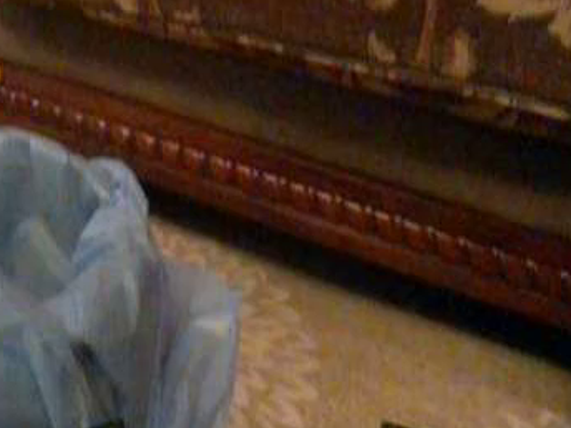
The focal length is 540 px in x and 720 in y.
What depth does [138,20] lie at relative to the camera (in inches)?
26.90

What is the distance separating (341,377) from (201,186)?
11.33 inches

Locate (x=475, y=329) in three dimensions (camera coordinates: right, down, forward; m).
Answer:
(0.282, 0.131, 0.842)

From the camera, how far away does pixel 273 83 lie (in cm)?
74.1

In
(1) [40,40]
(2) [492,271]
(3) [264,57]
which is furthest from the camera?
(1) [40,40]

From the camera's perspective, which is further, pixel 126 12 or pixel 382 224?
pixel 382 224

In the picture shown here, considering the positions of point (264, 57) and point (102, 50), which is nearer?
point (264, 57)

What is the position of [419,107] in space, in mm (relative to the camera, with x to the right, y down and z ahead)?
(163, -99, 705)

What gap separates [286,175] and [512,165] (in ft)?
0.930

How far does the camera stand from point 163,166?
31.33 inches

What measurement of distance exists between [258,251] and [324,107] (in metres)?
0.240

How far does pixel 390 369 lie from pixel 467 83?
28.7 cm

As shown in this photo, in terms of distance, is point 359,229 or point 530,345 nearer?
point 359,229

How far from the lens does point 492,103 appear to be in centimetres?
60.7

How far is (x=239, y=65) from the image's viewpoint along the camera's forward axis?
0.743 m

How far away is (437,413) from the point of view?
67.3cm

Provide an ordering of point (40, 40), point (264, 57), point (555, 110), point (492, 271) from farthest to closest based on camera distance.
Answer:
point (40, 40), point (492, 271), point (264, 57), point (555, 110)

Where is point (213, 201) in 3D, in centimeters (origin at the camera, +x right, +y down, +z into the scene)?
(-10.9, -1.3, 79.4)

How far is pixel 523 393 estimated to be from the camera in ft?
2.429

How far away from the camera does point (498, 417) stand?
692mm

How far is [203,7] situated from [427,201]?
0.344 metres

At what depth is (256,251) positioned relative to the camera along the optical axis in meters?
0.891

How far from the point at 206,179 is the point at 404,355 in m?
0.334
